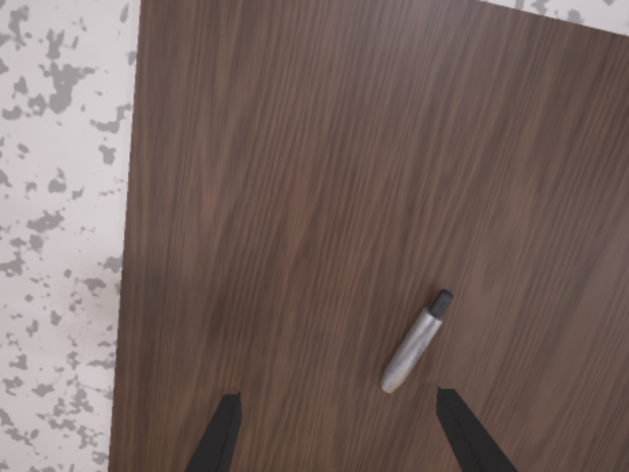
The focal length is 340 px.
Prompt: Please estimate the fingertips' distance from the plug. Reply in plain English.
Response: About 4.1 cm from the plug.

Prompt: Distance between end-effector fingertips and the point at (122, 460)? Reply in plain English.
Response: The gap is 11.0 cm.

Prompt: gripper to the point at (44, 284): go left or go right? Reply in plain English.
Response: That's left.

Prompt: For alignment with the point at (57, 278), how should the TCP move sideways and vertically in the tool frame? Reply in plain English.
Response: 11.6 cm to the left and 5.2 cm up to line up with the point at (57, 278).

Prompt: Ignoring left-right and up-down, how far ahead of the fingers along the gripper's pointing direction is the point at (44, 284)? Reply in plain English.
Response: 1.1 cm in the pointing direction.

Prompt: Up or down from the gripper's aim in the wrist cam: how far to the point at (44, 284)? Reply in plain English.
Response: Move 4.9 cm up.

